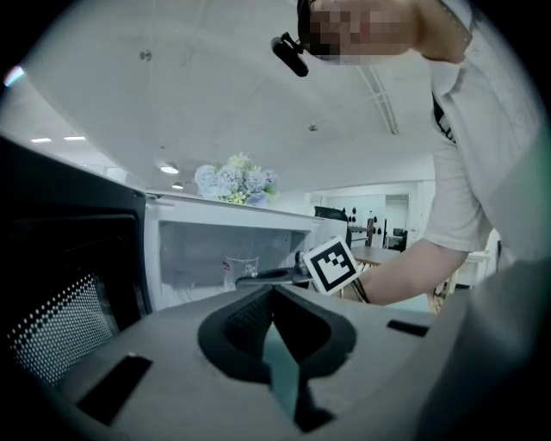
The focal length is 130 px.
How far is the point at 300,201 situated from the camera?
5795mm

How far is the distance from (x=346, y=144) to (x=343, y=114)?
1094 mm

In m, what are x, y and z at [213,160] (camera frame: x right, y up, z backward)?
(-2.604, 2.528, -4.963)

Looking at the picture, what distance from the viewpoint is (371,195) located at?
15.039 ft

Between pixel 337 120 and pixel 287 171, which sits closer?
pixel 337 120

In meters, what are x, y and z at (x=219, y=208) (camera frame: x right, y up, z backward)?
(-0.071, 0.015, -0.160)

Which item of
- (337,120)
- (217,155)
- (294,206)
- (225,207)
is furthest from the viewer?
(294,206)

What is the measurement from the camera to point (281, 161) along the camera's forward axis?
513.5cm

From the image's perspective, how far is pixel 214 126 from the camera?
3057 millimetres

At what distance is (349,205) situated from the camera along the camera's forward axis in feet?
17.854

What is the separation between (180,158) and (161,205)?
5.851 meters

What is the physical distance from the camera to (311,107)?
2423mm

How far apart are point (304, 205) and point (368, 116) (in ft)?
13.138

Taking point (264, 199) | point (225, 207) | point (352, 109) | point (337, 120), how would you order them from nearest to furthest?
point (225, 207)
point (264, 199)
point (352, 109)
point (337, 120)

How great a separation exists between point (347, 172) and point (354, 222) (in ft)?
9.080

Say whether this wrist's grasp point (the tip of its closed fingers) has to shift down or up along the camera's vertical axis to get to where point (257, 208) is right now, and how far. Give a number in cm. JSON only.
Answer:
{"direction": "up", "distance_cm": 7.0}

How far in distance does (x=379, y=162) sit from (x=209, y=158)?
5.914 meters

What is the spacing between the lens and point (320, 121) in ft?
9.277

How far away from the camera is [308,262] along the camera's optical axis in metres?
0.169

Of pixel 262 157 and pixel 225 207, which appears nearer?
pixel 225 207

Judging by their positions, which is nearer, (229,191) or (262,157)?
(229,191)

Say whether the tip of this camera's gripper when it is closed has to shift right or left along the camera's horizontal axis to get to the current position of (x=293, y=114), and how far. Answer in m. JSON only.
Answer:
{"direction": "right", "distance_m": 0.456}

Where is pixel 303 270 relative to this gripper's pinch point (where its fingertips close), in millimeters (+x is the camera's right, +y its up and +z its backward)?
(37, -27, -82)

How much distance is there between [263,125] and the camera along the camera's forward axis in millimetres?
3177

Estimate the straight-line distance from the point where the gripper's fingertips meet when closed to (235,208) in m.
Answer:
0.111

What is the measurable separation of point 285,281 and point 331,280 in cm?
6.8

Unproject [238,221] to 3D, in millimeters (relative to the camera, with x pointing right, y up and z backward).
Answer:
(-51, -3, -176)
